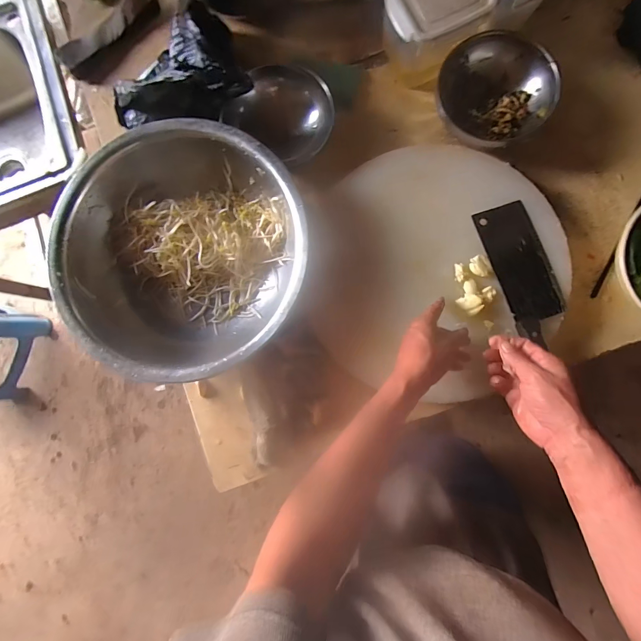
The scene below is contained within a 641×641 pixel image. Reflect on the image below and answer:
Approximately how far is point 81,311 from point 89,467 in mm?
1261

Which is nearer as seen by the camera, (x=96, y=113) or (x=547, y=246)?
(x=547, y=246)

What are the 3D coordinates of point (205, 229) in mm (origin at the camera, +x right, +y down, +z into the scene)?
(-179, -142, 533)

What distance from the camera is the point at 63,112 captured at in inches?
30.00

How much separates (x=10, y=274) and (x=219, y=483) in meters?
1.708

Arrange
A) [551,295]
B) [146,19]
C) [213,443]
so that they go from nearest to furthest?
1. [551,295]
2. [213,443]
3. [146,19]

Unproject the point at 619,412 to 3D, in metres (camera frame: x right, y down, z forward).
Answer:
(1.241, 0.380, 1.417)

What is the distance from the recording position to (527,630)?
0.260m

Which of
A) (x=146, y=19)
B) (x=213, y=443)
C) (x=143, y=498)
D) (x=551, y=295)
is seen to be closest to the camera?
(x=551, y=295)

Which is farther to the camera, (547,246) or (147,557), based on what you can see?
(147,557)

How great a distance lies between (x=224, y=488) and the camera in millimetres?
550

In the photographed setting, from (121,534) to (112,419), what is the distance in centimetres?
44.9

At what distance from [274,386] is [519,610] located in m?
0.365

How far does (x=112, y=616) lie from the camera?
137.7cm

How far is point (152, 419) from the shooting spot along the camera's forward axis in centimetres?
139.0

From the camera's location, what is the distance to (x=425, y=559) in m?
0.336

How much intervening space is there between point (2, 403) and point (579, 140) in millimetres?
2129

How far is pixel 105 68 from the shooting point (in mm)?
623

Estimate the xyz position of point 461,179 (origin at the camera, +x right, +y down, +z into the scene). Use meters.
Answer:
(0.215, -0.215, 0.520)

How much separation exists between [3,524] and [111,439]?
559 mm

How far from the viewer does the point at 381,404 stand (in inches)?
14.83

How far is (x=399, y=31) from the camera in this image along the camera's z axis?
1.616ft

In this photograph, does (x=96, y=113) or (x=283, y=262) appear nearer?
(x=283, y=262)
